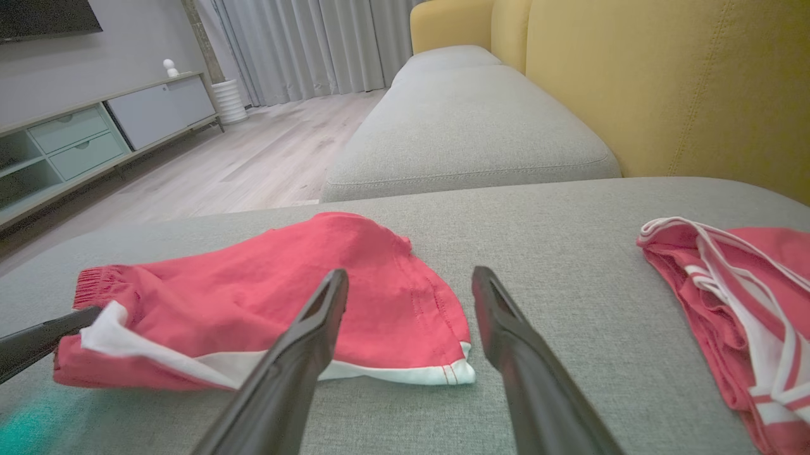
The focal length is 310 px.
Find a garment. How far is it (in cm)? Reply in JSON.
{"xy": [200, 310], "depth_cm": 20.0}
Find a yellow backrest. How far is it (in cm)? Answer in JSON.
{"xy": [513, 46], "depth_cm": 144.6}
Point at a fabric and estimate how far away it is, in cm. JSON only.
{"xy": [462, 130], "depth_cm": 61.6}
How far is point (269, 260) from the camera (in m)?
0.228
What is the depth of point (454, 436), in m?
0.162
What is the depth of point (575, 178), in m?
0.514
